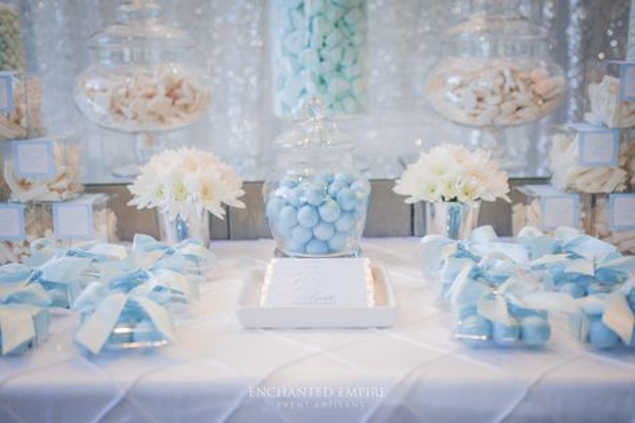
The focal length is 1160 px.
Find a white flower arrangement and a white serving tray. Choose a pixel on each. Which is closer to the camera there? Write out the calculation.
White flower arrangement: pixel (453, 177), depth ≈ 173.0 cm
White serving tray: pixel (315, 313), depth ≈ 144.5 cm
Comparison: 144.5 < 173.0
Answer: white serving tray
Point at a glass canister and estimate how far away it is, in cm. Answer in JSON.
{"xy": [316, 192], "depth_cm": 164.5}
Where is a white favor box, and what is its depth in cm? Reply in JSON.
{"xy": [549, 208], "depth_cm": 179.6}
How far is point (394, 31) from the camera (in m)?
2.142
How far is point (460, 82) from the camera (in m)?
1.925
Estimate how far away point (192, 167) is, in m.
1.737
